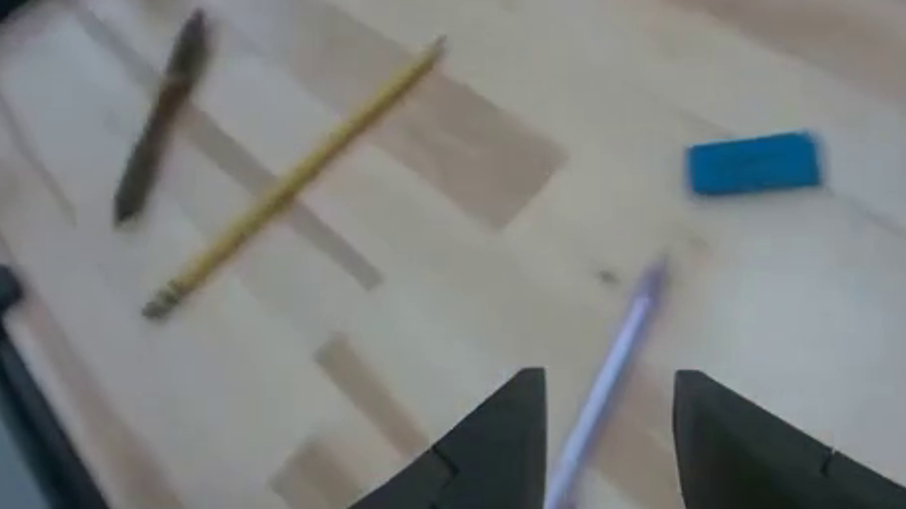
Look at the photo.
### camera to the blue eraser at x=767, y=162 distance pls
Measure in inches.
9.6

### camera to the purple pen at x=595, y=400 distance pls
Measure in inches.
9.0

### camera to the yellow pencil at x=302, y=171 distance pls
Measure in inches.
12.0

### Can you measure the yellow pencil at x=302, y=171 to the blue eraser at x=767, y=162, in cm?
20.9

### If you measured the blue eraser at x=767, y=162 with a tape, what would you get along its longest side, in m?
0.048

